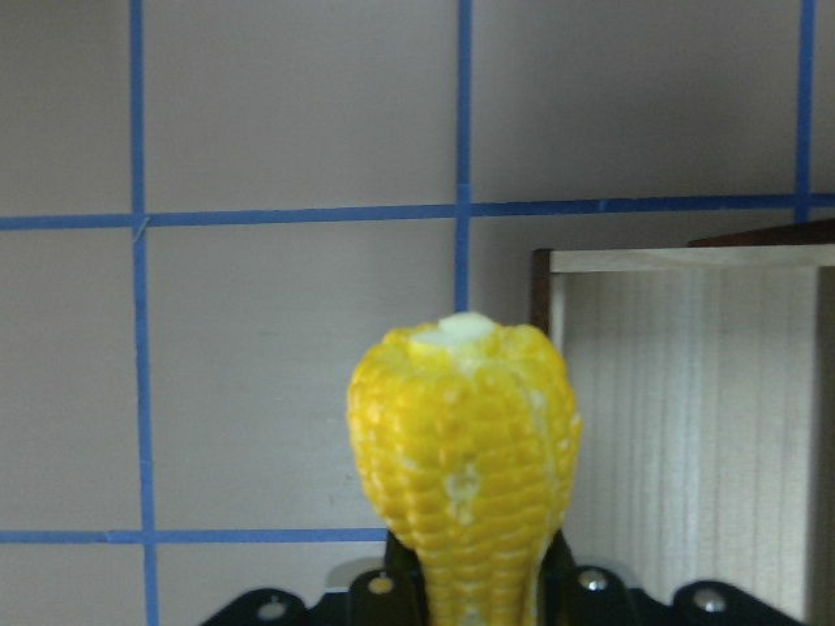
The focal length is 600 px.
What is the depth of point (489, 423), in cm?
12.2
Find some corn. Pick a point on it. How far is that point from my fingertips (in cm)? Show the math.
Where the fingertips would meet: pixel (468, 532), depth ≈ 16.0 cm
Corn: pixel (465, 424), depth ≈ 12.1 cm
Ahead = object depth - fingertip depth = 12.1 - 16.0 = -3.9 cm
Right of the fingertips ≈ -0.4 cm
Down from the fingertips ≈ -3.6 cm
Straight-line distance = √(ahead² + right² + down²) = √((-3.9)² + (-0.4)² + (-3.6)²) = 5.3 cm
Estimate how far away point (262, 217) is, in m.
0.435
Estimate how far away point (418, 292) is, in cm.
43.5
